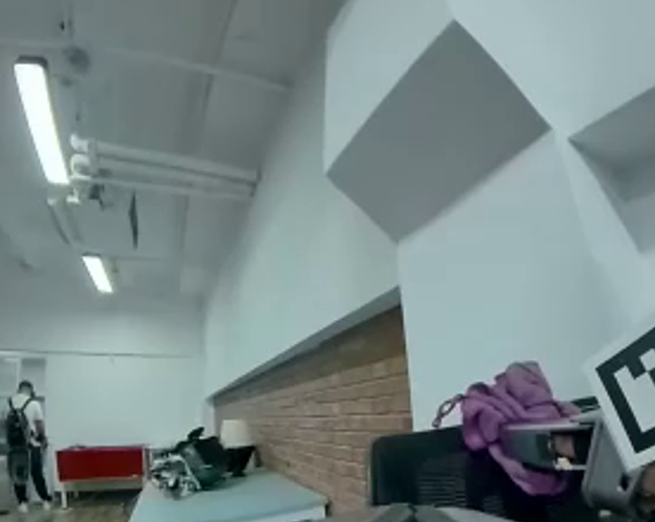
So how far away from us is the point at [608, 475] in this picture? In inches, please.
Approximately 5.6 in.
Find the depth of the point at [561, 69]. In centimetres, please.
Approximately 45.9 cm.
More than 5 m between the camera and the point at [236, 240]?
No.
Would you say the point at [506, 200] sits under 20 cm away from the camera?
No.
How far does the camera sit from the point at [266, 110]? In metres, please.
Approximately 2.466 m.
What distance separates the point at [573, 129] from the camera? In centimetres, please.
Approximately 42.7 cm.
